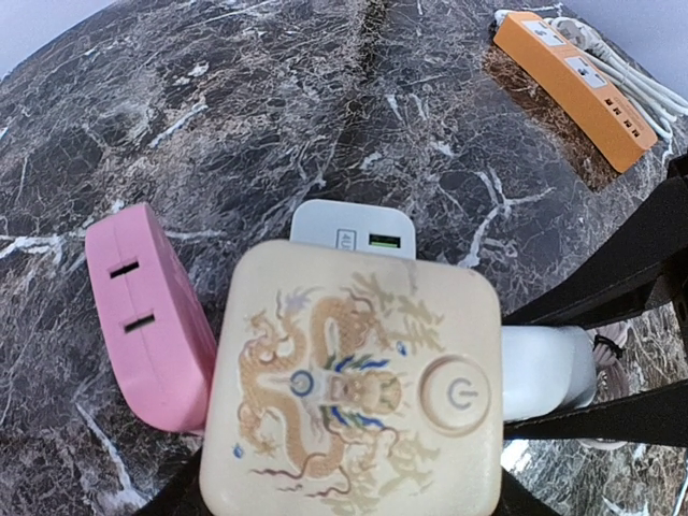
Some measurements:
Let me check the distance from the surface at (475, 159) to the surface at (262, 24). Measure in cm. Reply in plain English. A string stretched from the surface at (475, 159) to the surface at (262, 24) would measure 18.4 centimetres.
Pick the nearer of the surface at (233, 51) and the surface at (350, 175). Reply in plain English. Between the surface at (233, 51) and the surface at (350, 175), the one that comes first in depth is the surface at (350, 175).
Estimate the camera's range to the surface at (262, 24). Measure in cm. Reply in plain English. In this image, the depth of the surface at (262, 24) is roughly 23.6 centimetres.
